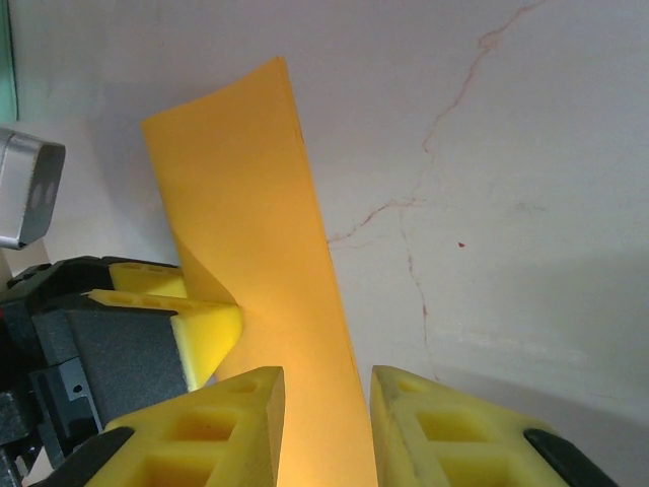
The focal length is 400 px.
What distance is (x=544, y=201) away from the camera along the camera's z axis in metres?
0.091

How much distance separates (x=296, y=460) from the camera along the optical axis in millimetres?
207

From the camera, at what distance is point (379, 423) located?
8.2 centimetres

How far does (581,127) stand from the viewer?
0.082 meters

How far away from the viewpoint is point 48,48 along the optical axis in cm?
32.7

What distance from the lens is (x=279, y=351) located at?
187 mm

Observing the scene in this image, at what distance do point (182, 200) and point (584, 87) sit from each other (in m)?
0.180

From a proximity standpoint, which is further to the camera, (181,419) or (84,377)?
(84,377)

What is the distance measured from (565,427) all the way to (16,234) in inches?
7.68

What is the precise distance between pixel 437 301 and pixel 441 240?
2.0 cm

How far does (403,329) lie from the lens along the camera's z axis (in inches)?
5.22

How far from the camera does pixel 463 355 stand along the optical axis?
0.118m

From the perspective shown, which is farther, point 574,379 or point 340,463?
point 340,463

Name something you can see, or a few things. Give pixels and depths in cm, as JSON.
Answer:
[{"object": "sheet", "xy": [270, 233], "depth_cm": 17.0}]

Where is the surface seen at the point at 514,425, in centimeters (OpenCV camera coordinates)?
(3.1, 3.0, 6.4)

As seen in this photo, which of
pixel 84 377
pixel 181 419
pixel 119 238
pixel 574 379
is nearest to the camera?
pixel 181 419

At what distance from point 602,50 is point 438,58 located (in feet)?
0.116

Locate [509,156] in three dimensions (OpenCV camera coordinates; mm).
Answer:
(44, -21, 94)
